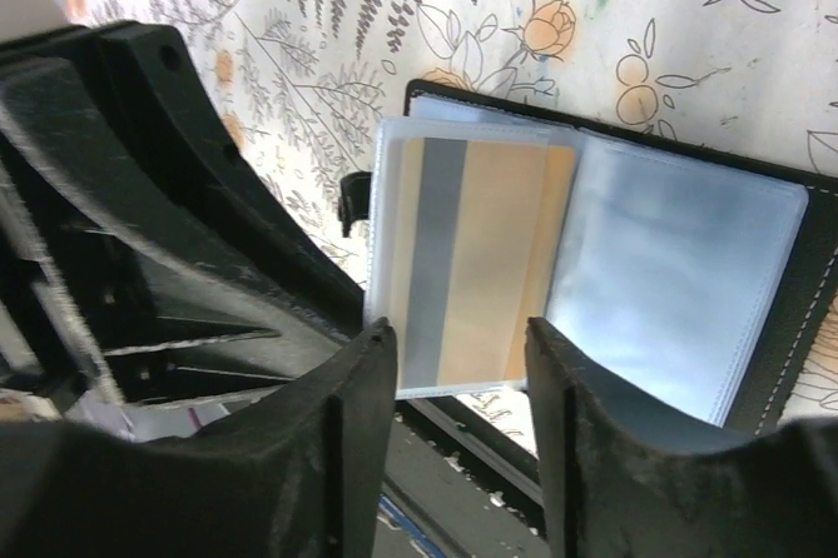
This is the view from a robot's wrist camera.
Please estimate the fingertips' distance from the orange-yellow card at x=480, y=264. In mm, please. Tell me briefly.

The orange-yellow card at x=480, y=264 is located 28 mm from the end effector's fingertips.

